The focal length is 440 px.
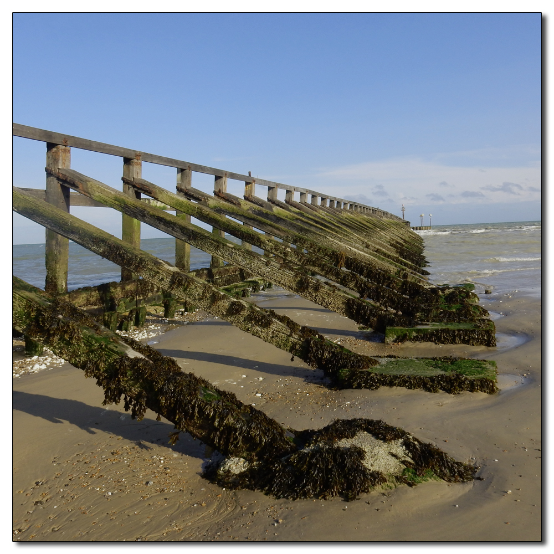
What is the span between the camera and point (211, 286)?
12.3 feet

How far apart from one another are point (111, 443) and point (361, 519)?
1856mm

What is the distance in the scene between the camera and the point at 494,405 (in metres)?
3.37

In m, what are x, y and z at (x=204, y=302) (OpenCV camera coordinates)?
(-0.62, 0.22, 3.74)

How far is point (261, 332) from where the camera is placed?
3.71 m

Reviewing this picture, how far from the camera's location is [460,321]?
539 cm

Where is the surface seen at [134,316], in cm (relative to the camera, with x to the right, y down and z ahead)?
(-213, 58, 652)

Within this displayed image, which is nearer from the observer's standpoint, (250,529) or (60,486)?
(250,529)

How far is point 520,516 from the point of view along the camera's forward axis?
207cm

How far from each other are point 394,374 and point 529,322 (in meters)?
3.46

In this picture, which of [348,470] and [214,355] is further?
[214,355]

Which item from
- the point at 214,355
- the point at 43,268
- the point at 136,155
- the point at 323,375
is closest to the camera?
the point at 323,375

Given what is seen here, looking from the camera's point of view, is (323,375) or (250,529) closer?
(250,529)

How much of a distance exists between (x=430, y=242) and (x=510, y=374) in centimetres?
2937

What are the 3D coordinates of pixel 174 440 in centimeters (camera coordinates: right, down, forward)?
(-62, 99, 265)

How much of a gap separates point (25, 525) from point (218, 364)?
2.70 metres

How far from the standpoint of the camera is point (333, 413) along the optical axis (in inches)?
134

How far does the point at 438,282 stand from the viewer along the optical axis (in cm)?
1109

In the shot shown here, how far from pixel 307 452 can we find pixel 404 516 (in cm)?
57

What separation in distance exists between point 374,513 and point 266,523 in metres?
0.53

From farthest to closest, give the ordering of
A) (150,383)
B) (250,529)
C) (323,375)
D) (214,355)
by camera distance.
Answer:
(214,355)
(323,375)
(150,383)
(250,529)

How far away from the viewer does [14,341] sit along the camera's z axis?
19.2 ft

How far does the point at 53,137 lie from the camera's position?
199 inches
